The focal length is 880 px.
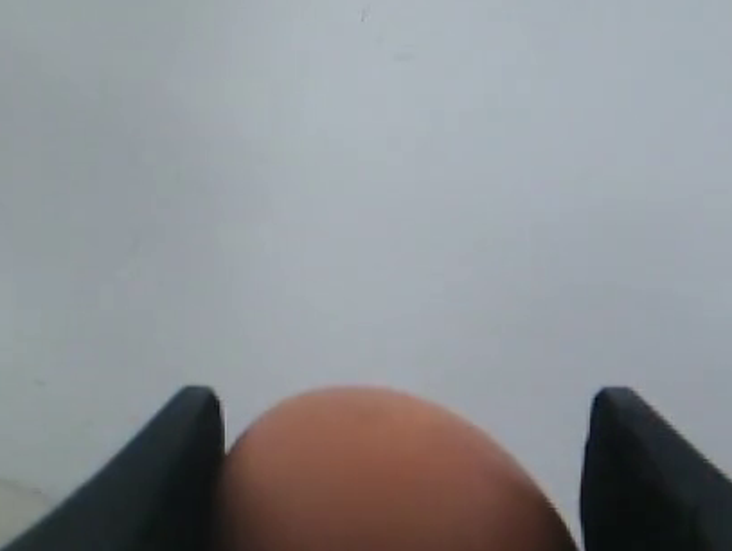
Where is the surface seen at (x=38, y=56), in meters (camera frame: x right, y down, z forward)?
(-0.113, -0.076, 0.312)

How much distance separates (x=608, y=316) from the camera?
336 millimetres

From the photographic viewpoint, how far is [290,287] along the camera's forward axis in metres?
0.338

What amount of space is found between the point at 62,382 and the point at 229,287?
7.8 centimetres

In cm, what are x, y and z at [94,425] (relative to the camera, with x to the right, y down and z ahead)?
(-10.7, 5.9, 36.3)

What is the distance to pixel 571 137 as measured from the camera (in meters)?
0.311

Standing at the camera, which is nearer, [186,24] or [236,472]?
[236,472]

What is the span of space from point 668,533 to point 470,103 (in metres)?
0.239

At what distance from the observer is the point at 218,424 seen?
11.4cm

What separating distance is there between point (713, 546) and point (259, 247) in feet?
0.872

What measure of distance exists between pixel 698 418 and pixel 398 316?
127 mm

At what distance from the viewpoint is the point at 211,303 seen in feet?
1.122

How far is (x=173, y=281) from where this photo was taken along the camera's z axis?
34.0 cm

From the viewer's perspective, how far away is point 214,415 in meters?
0.113

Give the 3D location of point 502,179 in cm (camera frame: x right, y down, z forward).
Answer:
(5.0, -3.5, 31.8)

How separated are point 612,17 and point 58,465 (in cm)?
27.3

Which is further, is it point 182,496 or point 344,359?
point 344,359

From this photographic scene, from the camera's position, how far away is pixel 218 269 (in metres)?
0.337

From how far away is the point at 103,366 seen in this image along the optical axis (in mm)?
354

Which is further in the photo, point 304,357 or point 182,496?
point 304,357

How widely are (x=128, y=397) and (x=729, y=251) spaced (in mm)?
237
